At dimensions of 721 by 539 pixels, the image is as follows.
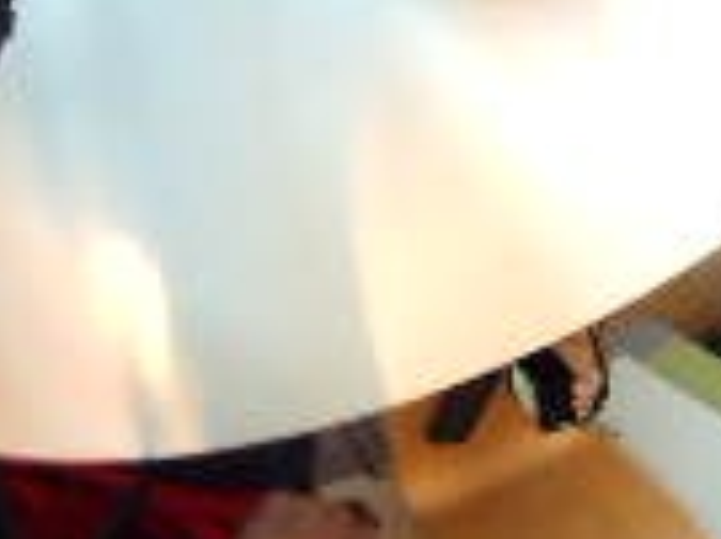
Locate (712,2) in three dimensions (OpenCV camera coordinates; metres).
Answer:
(0.198, -0.140, 0.137)

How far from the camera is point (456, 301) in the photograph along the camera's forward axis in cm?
16.7

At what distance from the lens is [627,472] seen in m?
0.47

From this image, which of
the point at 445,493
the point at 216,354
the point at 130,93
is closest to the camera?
the point at 130,93

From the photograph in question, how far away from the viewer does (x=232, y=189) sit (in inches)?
5.26

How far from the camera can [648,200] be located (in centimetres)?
17.2

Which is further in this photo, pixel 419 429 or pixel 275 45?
pixel 419 429

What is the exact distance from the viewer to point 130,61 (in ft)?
0.36

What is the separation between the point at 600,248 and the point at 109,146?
0.687 ft

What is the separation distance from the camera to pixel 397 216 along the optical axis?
149mm

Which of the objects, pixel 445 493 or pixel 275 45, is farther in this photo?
pixel 445 493

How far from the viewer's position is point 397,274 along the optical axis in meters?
0.16

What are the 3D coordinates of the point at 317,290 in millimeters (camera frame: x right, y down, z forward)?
(-16, 8, 154)

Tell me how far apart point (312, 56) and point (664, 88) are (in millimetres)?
174

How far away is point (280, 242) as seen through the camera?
14.4cm

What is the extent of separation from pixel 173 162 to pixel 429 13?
10.3 cm

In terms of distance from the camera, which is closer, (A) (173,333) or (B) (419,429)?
(A) (173,333)

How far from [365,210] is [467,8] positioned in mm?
85

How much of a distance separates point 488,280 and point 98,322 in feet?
0.51

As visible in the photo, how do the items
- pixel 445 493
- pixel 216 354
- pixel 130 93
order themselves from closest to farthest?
pixel 130 93
pixel 216 354
pixel 445 493

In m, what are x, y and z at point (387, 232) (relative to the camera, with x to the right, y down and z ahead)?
(0.010, -0.014, 0.150)

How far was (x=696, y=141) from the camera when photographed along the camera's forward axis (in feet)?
0.55

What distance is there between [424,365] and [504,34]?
0.14 metres
